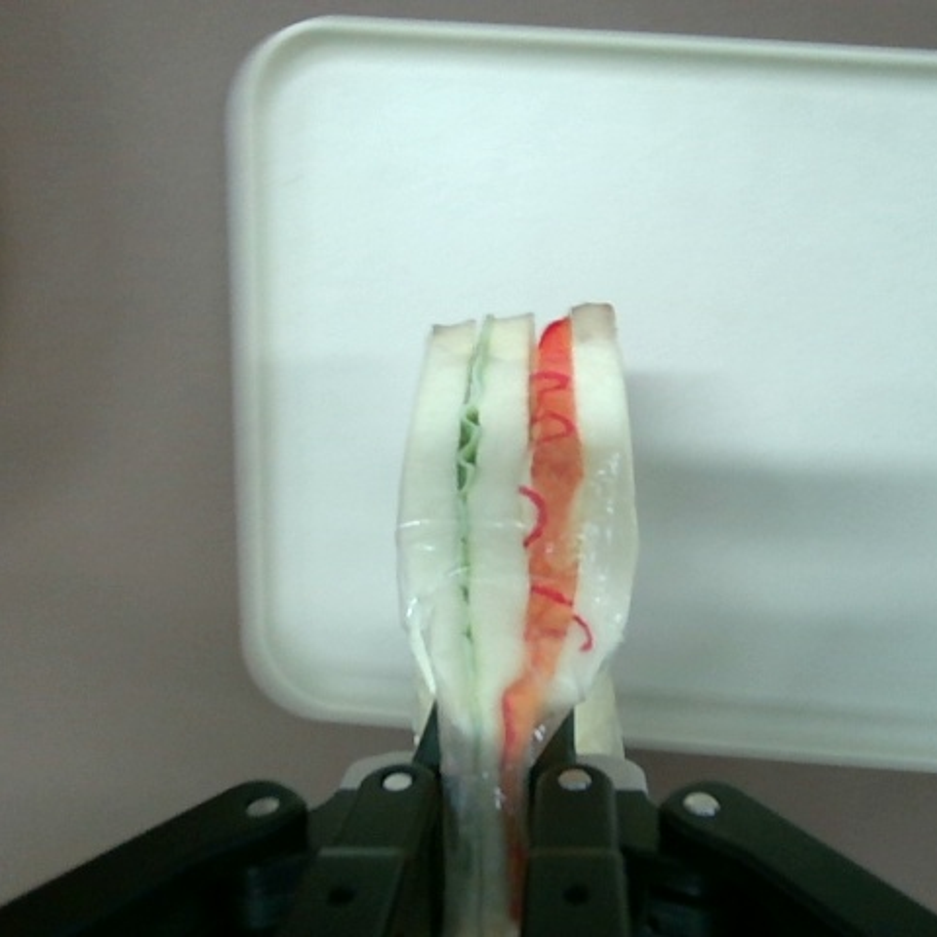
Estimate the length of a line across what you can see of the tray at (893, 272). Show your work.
Physical span ~ 27.3 cm
Edge pixels: (688, 748), (727, 42)
Span in pixels = sqrt((727 - 688)**2 + (748 - 42)**2) = 707 px
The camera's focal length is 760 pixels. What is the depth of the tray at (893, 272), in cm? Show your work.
Depth = focal length * physical span / span in pixels = 760 * 27.3 / 707 = 29.3 cm
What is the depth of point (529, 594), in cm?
13.5
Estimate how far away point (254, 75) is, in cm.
27.1
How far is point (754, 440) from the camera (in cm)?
29.1
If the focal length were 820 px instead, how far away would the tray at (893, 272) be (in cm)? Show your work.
Depth = focal length * physical span / span in pixels = 820 * 27.3 / 707 = 31.7 cm
